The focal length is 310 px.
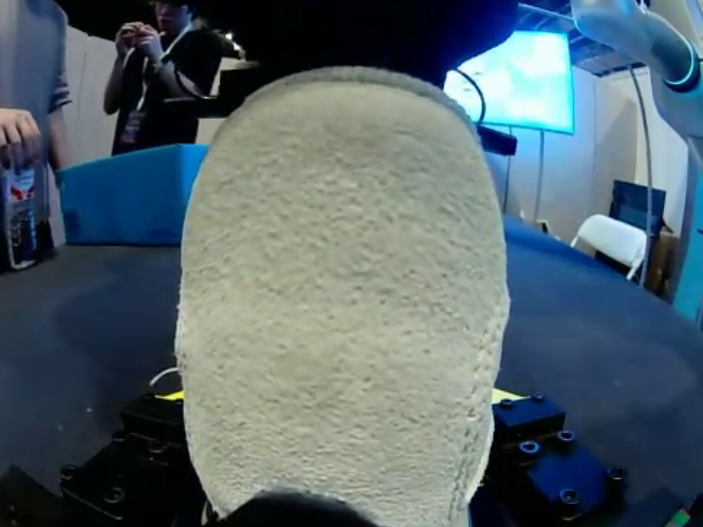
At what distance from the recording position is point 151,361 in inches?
5.97

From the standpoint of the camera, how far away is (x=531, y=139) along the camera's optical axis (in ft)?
5.957

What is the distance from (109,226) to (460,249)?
0.519 metres

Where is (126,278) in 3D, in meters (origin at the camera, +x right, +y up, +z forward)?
(-0.243, -0.016, 0.266)

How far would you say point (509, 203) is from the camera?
6.712ft

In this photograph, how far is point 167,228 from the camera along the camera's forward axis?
14.70 inches

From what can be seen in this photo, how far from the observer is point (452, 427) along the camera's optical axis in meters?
0.043

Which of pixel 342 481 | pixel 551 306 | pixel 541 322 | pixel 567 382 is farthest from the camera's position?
pixel 551 306

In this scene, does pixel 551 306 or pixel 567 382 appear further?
pixel 551 306

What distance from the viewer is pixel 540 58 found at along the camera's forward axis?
4.113 feet

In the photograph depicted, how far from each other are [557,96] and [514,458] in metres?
1.971

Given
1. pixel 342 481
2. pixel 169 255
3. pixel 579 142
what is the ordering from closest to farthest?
pixel 342 481
pixel 169 255
pixel 579 142

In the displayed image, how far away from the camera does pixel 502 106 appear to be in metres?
1.534

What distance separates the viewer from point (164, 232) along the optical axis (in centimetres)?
37.5

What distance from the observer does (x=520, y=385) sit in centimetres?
14.7

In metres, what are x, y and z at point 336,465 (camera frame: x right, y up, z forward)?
(-0.002, -0.031, 0.040)

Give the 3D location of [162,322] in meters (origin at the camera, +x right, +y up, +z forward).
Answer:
(-0.142, -0.044, 0.196)

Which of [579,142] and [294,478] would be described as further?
[579,142]

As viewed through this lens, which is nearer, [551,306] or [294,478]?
[294,478]

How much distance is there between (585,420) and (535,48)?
203.3cm

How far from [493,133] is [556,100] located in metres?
1.873

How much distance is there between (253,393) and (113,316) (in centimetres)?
23.6

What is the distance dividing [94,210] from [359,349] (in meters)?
0.535
